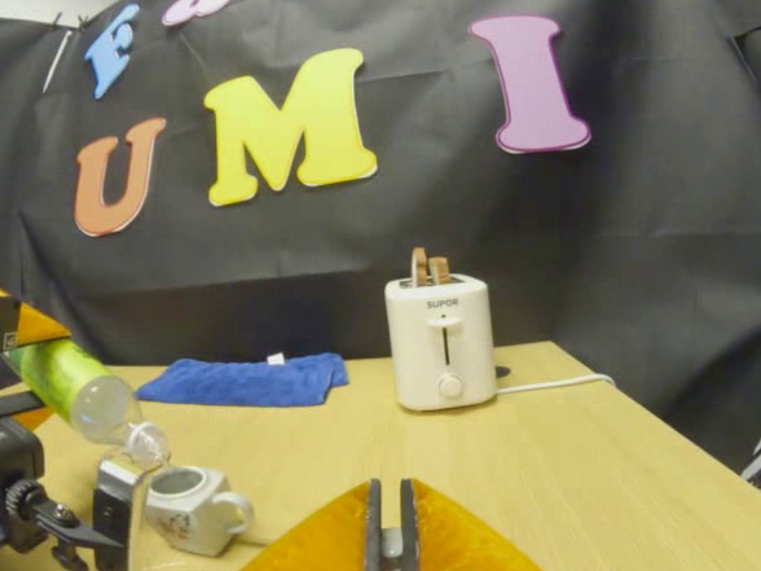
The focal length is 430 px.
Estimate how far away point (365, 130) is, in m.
0.684
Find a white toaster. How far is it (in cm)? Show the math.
Pixel: (436, 311)
Opposite edges: (392, 347), (492, 336)
Size in the image = sqrt((492 - 392)^2 + (347 - 336)^2) = 101 px
Physical size ≈ 11.9 cm
Depth = focal length * physical size / size in the image = 430 * 11.9 / 101 = 50.7 cm
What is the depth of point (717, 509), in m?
0.209
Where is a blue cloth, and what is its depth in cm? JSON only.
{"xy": [194, 382], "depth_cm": 66.0}
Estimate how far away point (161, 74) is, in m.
0.785
